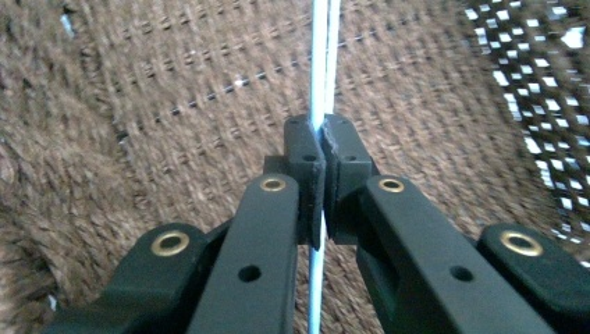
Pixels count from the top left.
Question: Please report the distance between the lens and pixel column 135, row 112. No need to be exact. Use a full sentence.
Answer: From where the picture was taken, pixel column 135, row 112 is about 17 cm away.

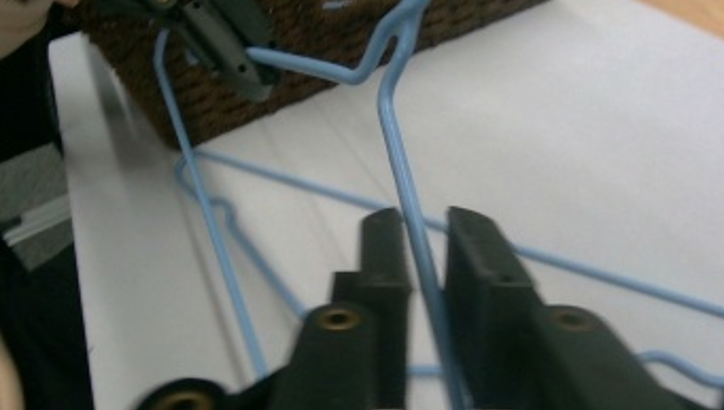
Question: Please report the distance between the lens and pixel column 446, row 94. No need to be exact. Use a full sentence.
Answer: From where the picture was taken, pixel column 446, row 94 is about 36 cm away.

